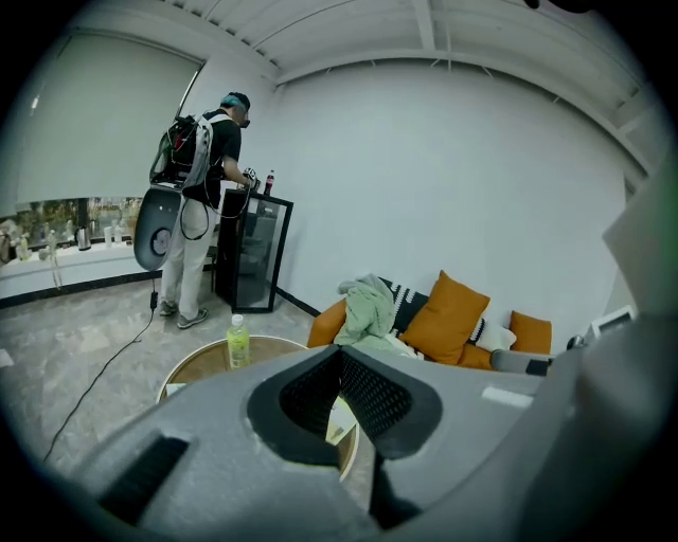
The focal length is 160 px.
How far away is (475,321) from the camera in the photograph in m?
0.78

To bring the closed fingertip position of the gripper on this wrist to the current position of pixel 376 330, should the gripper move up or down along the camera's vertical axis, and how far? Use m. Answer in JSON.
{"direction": "down", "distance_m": 0.298}

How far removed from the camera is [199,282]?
0.94 metres

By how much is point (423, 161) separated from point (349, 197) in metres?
0.64

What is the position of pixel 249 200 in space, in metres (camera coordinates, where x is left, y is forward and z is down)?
(0.662, 1.046, -0.508)

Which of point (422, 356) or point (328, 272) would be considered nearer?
point (422, 356)

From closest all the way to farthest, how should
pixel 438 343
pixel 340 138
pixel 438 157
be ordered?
pixel 438 343 < pixel 438 157 < pixel 340 138

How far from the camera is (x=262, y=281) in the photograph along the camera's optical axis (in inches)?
53.55

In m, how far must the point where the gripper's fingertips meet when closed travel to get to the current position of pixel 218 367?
0.60

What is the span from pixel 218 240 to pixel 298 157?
45.30 inches

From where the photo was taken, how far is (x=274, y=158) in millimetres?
1575

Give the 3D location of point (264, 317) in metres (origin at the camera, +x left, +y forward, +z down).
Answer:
(0.698, 1.390, 0.455)

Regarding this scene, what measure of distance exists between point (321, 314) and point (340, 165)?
1243 millimetres

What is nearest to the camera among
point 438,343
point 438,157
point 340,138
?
point 438,343

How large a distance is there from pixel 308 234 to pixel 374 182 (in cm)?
75.2

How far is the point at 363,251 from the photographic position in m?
1.26

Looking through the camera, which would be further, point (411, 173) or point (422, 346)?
point (411, 173)

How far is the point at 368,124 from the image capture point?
3.606 ft

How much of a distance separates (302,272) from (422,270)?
43.29 inches

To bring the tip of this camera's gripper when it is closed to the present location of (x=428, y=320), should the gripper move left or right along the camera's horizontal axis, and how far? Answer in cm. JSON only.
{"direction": "right", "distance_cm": 53.4}

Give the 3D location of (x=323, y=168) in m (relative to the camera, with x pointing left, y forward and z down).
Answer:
(0.139, 1.337, -0.929)

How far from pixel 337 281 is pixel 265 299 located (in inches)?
28.02

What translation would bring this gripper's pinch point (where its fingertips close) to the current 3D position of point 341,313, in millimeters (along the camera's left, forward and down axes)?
(-7, 701, 181)

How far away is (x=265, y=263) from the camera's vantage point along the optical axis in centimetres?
131.9

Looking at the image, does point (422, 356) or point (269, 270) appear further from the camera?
point (269, 270)

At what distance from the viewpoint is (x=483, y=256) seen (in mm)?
860

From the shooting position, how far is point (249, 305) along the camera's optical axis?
1369mm
